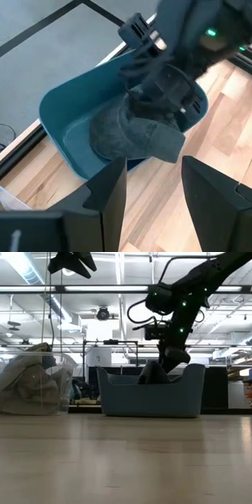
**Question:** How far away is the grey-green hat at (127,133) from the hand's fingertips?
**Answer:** approximately 0.260 metres

